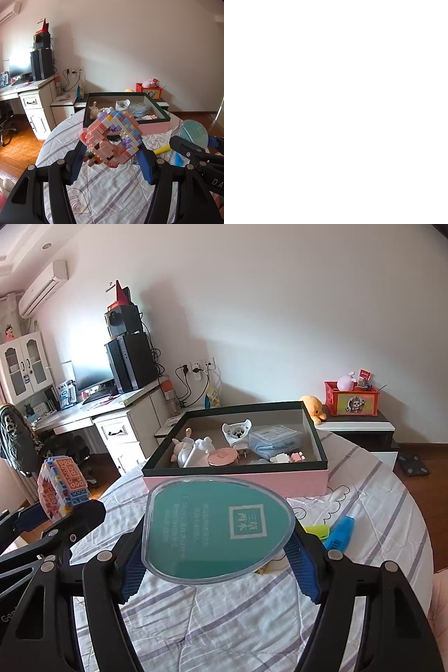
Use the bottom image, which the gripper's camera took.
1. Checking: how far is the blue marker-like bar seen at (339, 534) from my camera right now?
203 mm
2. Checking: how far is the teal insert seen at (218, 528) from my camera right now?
87 mm
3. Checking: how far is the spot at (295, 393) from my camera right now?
1356 mm
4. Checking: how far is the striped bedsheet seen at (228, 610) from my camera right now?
167 mm
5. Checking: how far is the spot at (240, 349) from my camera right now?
1290 mm
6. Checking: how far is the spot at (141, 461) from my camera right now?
1248 mm
